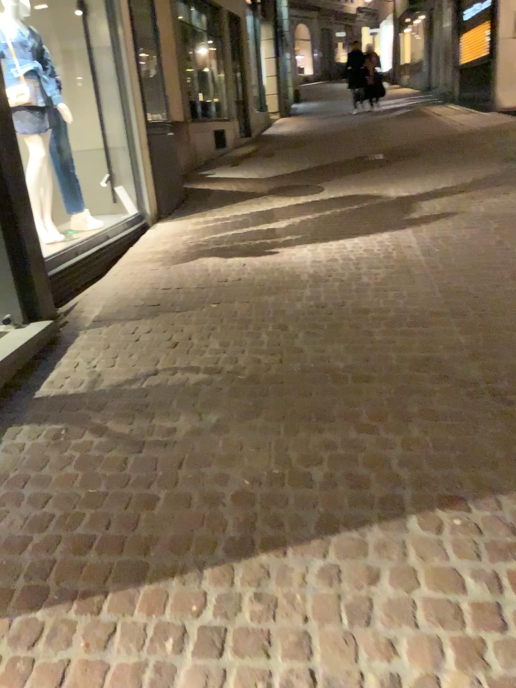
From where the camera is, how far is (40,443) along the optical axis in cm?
240

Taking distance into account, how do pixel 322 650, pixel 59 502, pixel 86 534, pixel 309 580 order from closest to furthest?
1. pixel 322 650
2. pixel 309 580
3. pixel 86 534
4. pixel 59 502

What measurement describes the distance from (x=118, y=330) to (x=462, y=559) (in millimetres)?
2428

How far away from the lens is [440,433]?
2.24 meters

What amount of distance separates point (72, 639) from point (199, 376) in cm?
147

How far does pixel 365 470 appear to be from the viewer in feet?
6.78

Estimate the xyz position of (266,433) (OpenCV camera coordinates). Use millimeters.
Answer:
(38, 394, 2344)

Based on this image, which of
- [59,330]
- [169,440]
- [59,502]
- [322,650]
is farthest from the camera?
[59,330]

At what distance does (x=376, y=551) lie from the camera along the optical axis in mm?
1717

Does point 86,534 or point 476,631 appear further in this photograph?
point 86,534

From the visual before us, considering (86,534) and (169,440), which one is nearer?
(86,534)

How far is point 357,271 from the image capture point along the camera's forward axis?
4.15 meters

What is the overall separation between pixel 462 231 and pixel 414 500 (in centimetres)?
338

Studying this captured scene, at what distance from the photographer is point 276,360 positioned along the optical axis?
2938 mm

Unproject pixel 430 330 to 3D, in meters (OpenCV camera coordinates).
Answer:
(0.94, -0.03, 3.11)

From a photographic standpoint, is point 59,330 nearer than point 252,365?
No

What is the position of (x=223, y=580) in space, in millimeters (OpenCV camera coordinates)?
(-98, 711, 1665)

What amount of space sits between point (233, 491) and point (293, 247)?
10.4 feet

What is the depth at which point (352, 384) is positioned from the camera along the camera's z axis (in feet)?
8.68

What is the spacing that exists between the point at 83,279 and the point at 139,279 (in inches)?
17.7

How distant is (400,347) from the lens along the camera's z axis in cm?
296

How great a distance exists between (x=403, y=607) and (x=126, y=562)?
830 millimetres

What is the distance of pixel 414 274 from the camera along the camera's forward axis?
3973mm
